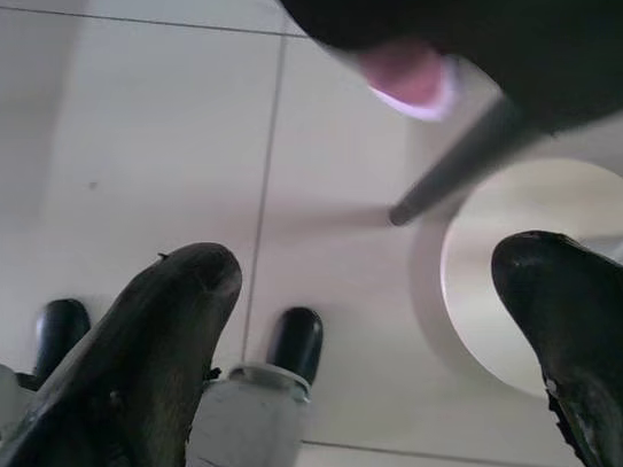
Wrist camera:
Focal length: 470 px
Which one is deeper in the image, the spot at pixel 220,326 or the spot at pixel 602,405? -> the spot at pixel 220,326
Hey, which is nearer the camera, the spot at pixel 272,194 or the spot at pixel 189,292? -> the spot at pixel 189,292
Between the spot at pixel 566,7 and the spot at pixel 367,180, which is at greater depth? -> the spot at pixel 367,180
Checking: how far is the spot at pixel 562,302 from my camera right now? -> ~8 cm
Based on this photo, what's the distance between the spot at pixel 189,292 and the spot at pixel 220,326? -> ~2 cm
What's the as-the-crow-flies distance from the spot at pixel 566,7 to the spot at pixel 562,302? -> ~5 cm
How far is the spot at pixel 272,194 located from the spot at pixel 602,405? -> ~61 cm
